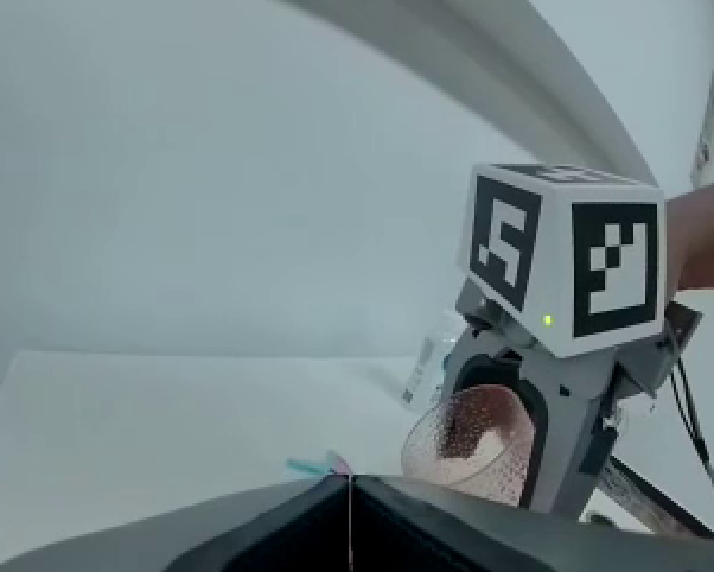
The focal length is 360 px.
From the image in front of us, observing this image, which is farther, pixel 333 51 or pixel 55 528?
pixel 333 51

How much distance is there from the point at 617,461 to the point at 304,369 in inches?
100.07

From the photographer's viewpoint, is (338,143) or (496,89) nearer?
(338,143)

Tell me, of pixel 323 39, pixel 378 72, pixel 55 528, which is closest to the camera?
pixel 55 528

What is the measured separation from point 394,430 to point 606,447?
39.9cm

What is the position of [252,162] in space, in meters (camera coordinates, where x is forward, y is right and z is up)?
(0.517, -0.157, 0.189)

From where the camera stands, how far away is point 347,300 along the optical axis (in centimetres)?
69.8

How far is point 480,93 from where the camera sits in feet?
2.265

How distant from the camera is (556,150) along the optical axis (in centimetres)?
88.7

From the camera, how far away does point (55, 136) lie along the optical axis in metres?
0.365

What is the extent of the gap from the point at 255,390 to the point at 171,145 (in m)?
0.374

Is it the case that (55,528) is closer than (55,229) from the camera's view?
Yes

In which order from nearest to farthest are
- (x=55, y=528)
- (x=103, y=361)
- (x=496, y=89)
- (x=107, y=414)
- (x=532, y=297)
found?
(x=532, y=297) → (x=55, y=528) → (x=107, y=414) → (x=103, y=361) → (x=496, y=89)

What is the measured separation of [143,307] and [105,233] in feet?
0.415

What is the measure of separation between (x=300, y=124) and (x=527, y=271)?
0.490 meters

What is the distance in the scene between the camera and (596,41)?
1.968 feet

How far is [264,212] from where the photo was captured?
0.555 m

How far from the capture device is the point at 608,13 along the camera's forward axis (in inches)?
23.38

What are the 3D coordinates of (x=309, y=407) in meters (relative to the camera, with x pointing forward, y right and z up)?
(0.514, -0.071, -0.182)

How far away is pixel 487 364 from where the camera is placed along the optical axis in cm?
22.2

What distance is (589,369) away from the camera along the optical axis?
0.154m

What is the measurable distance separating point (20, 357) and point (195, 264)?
290 millimetres

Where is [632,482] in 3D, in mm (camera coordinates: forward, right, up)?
(1844, 1846, -1289)
